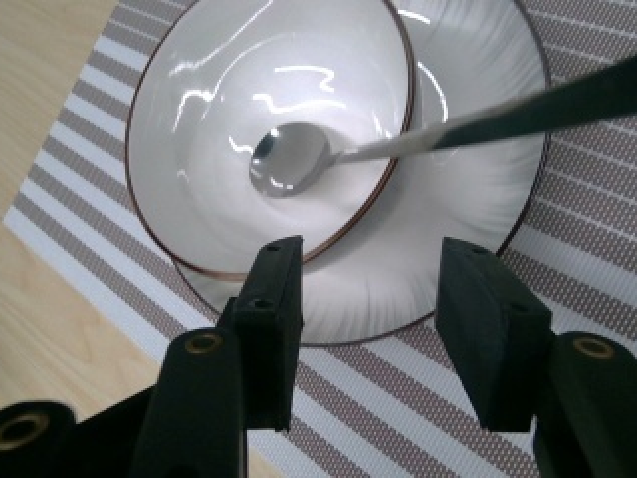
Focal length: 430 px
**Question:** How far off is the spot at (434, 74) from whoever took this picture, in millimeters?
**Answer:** 195 millimeters.

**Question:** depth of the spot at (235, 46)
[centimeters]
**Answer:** 17.4 centimeters.

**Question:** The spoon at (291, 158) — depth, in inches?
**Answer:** 7.5 inches.

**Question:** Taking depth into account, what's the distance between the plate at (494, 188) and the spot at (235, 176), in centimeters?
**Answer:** 10.9 centimeters.

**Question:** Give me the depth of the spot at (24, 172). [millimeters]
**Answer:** 313 millimeters.

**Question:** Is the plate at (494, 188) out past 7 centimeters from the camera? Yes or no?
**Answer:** Yes.

